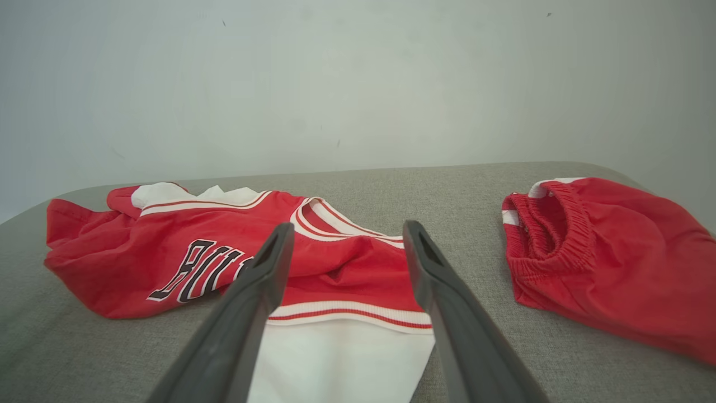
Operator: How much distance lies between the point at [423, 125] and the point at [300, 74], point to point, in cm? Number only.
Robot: 24.7
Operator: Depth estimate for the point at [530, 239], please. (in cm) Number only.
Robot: 21.6
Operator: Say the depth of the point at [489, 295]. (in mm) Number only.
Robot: 202
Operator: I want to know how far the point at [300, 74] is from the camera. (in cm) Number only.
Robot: 49.9
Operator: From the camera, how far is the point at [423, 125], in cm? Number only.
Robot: 51.5
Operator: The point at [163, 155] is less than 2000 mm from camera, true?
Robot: Yes
